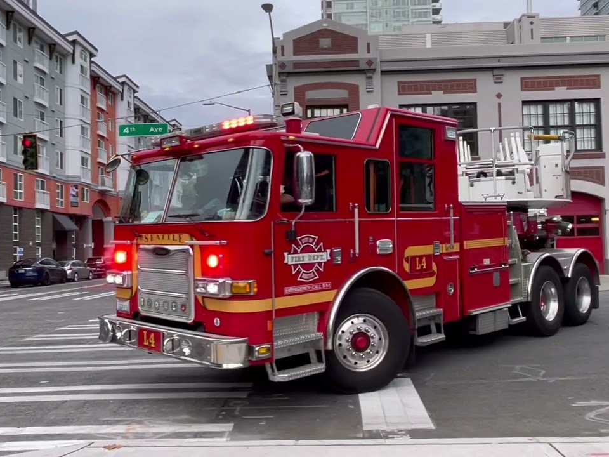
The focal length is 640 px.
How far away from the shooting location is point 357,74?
77.6ft

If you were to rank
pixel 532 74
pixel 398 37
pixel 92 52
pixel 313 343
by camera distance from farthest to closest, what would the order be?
pixel 92 52
pixel 398 37
pixel 532 74
pixel 313 343

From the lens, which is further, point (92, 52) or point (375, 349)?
point (92, 52)

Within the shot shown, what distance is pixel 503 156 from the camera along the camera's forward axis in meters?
11.6

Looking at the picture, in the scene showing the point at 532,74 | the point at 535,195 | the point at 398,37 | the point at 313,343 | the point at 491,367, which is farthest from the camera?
the point at 398,37

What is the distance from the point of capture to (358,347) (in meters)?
6.50

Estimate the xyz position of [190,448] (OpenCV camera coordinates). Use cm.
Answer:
(-92, 178, 516)

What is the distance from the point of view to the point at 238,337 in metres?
5.65

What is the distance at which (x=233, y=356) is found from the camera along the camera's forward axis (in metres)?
5.52

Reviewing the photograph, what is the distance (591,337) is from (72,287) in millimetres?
22906

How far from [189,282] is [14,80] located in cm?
4140

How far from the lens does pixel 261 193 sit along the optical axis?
5.79 meters

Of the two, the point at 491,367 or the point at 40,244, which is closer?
the point at 491,367

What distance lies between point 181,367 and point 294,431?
3.23 meters

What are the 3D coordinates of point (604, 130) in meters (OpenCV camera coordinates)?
(11.42, -3.74, 24.15)

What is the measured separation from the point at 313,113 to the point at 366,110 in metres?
16.8

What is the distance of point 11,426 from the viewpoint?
235 inches

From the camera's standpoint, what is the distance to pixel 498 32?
45.2 m

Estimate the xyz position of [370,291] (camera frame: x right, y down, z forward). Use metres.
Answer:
(0.69, 0.66, 6.65)

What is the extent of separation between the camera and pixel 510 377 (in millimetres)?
7486

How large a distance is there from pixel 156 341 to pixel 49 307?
518 inches

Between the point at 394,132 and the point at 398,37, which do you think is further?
the point at 398,37

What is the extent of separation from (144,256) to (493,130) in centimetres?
628
